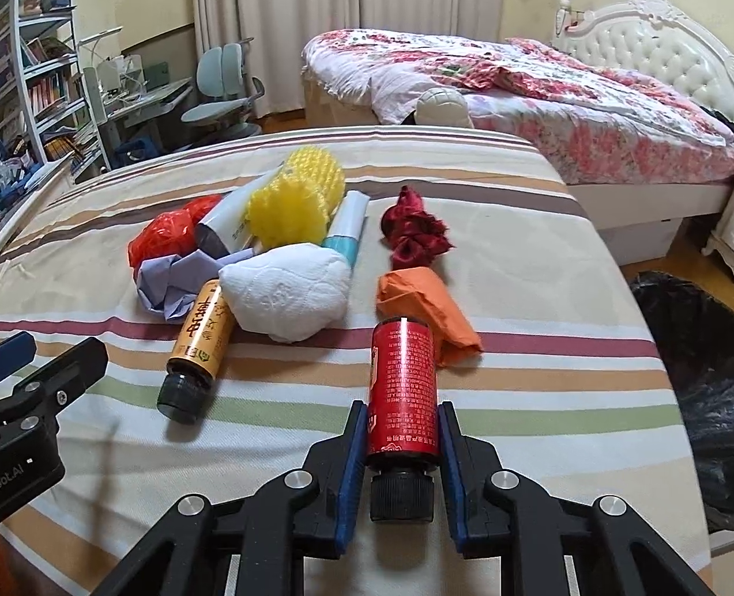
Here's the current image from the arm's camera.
**Question:** Let me know the depth of the gold bottle at (201, 334). I need it in m.
**Answer:** ~0.144 metres

**Question:** Which lies at the greater depth: the red bag at (166, 231) or the surface at (579, 47)?
**Answer:** The surface at (579, 47)

**Question:** Give the depth of the orange wad at (426, 306) relative to the camera. I need it in m.
**Answer:** ~0.148 metres

**Question:** Which would the camera see as farther away: the red bottle at (403, 386) or the white wad at (288, 294)?
**Answer:** The white wad

**Question:** How much further from the lens than the surface at (642, 436) is the yellow sponge at (299, 196) in m?
**Answer:** ~0.063 metres

**Question:** Checking: how far is the surface at (643, 390) from my camera right now in m?
**Answer:** ~0.130 metres

